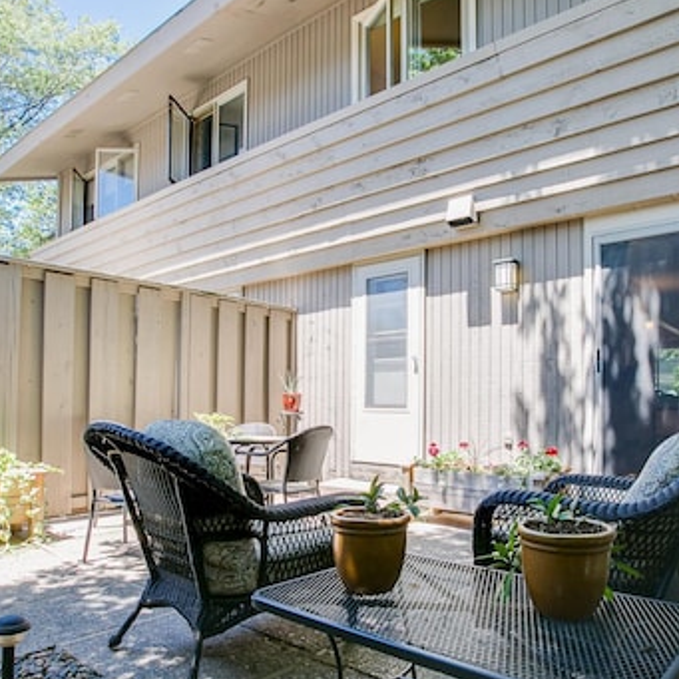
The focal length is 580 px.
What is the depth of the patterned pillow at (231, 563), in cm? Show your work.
Opposite edges: (231, 539), (231, 596)
True size ≈ 20.3 cm
Size in pixels = 596 − 539 = 57 px
Distance from the camera = focal length × true size / size in pixels = 580 × 20.3 / 57 = 206.6 cm
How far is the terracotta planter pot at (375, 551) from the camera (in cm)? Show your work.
Opposite edges: (358, 507), (359, 595)
True size ≈ 24.8 cm
Size in pixels = √((359 − 358)² + (595 − 507)²) = 88 px
Distance from the camera = focal length × true size / size in pixels = 580 × 24.8 / 88 = 163.5 cm
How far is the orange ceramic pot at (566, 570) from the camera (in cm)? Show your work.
Opposite edges: (578, 522), (578, 621)
True size ≈ 23.9 cm
Size in pixels = 621 − 522 = 99 px
Distance from the camera = focal length × true size / size in pixels = 580 × 23.9 / 99 = 140.0 cm
